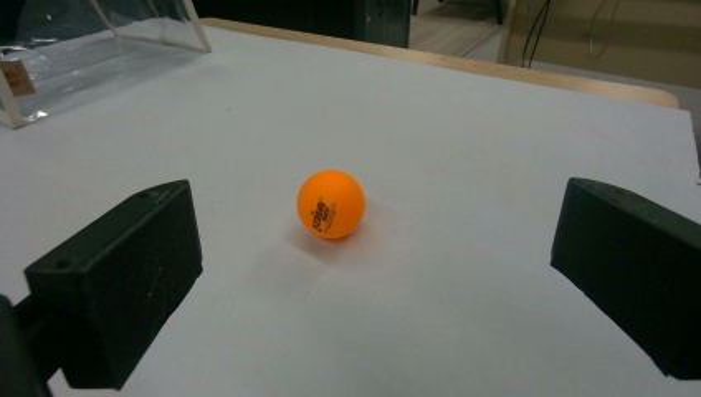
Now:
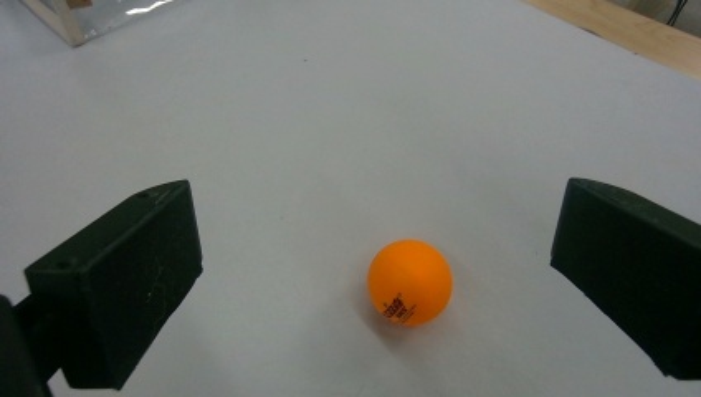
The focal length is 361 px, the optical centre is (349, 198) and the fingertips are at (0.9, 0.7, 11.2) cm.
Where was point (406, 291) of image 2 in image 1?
[325, 195]
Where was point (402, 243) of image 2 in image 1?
[320, 173]
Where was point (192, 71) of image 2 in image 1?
[131, 128]
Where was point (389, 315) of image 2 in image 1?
[318, 222]
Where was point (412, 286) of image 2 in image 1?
[329, 192]
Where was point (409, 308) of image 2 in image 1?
[330, 207]
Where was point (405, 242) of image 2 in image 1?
[322, 172]
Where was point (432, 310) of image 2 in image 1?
[351, 215]
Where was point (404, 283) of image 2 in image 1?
[323, 191]
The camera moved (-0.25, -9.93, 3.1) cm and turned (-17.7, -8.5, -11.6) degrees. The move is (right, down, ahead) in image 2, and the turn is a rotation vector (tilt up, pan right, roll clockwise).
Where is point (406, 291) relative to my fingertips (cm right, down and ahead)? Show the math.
Same point in image 1: (325, 195)
Lens distortion: small
Without the rotation = (325, 195) rotated by (17.7, 8.5, 11.6) degrees = (392, 80)
Shift in y = 80 - 291 = -211 px
Pixels from centre = 80 - 198 = -118 px
Depth = (focal length · move down - pixels from centre · move ahead) / shift = (361 · (-9.93) - (-118) · 3.1) / (-211) = (-3584.73 - (-365.8)) / (-211) = -3218.93 / (-211) = 15.3 cm
Right of the camera = (x - centre x) · depth / focal length = (406 - 349) · 15.3 / 361 = 2.4 cm
Down from the camera = (y - centre y) · depth / focal length = (291 - 198) · 15.3 / 361 = 3.9 cm
From the fingertips = (right, down, depth) - fingertips = (2.4, 3.9, 15.3) - (0.9, 0.7, 11.2) = (1.5, 3.2, 4.1) cm
Between the fingers? no
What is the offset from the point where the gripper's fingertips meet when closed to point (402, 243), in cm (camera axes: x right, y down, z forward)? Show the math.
Same point in image 1: (320, 173)
Lens distortion: small
Without the rotation = (320, 173) rotated by (17.7, 8.5, 11.6) degrees = (392, 55)
Shift in y = 55 - 243 = -188 px
Pixels from centre = 55 - 198 = -143 px
Depth = (focal length · move down - pixels from centre · move ahead) / shift = (361 · (-9.93) - (-143) · 3.1) / (-188) = (-3584.73 - (-443.3)) / (-188) = -3141.43 / (-188) = 16.7 cm
Right of the camera = (x - centre x) · depth / focal length = (402 - 349) · 16.7 / 361 = 2.5 cm
Down from the camera = (y - centre y) · depth / focal length = (243 - 198) · 16.7 / 361 = 2.1 cm
From the fingertips = (right, down, depth) - fingertips = (2.5, 2.1, 16.7) - (0.9, 0.7, 11.2) = (1.6, 1.4, 5.5) cm
Between the fingers? no
